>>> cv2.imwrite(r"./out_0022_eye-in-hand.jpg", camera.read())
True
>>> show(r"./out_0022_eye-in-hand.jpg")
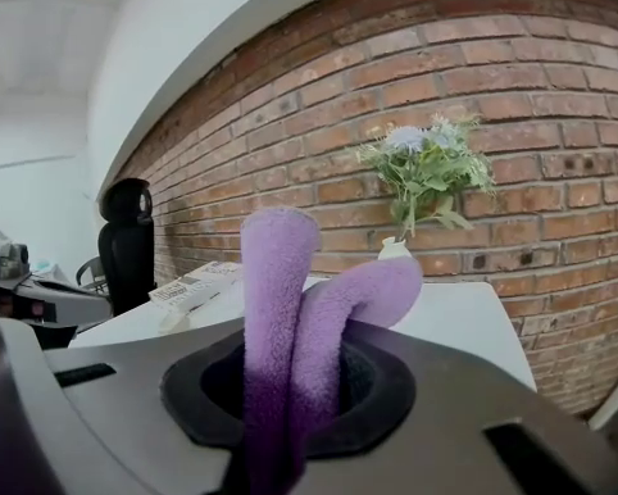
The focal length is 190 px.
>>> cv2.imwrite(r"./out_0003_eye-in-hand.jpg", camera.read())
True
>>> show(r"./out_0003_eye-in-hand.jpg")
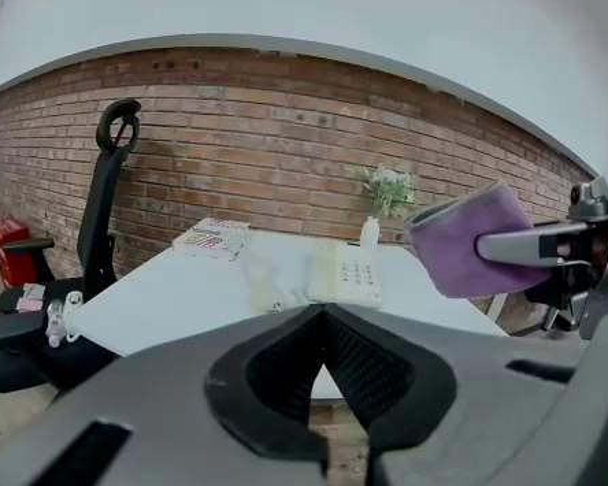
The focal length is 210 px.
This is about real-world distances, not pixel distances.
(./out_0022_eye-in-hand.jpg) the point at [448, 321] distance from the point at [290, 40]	70 cm
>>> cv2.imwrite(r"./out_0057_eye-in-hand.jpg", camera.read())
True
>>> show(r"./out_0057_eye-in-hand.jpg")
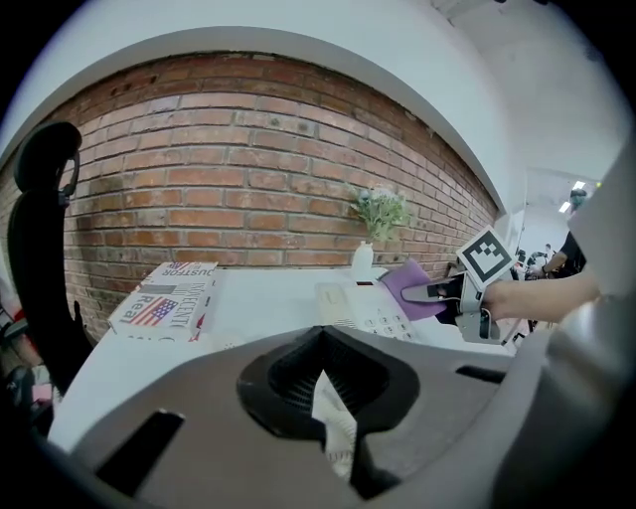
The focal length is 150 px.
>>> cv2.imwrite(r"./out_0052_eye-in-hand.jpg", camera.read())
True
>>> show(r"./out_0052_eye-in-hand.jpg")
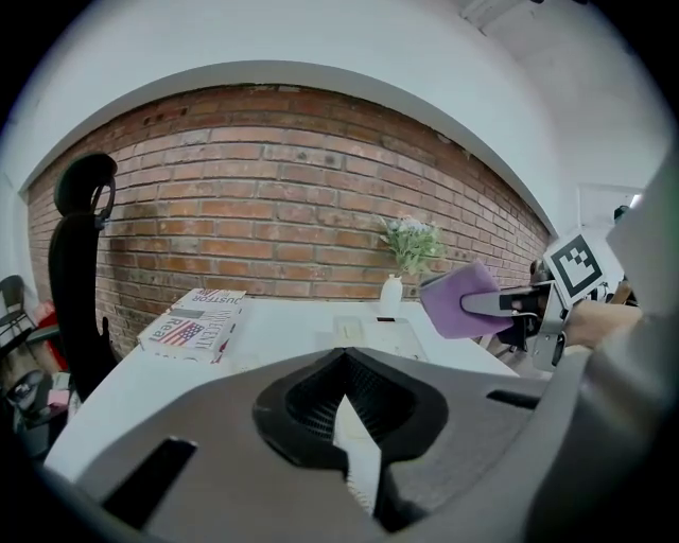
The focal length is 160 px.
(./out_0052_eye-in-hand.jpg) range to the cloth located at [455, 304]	22 cm
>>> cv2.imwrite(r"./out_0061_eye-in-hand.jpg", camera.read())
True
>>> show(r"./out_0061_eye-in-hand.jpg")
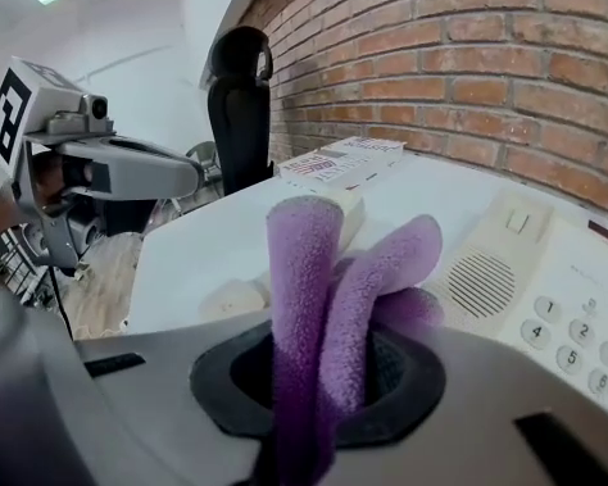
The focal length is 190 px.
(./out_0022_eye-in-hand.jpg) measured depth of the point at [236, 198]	57 cm
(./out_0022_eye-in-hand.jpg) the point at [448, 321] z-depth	28 cm
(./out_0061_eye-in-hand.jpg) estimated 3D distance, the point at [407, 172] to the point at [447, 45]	27 cm
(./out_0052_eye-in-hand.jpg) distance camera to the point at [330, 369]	8 cm
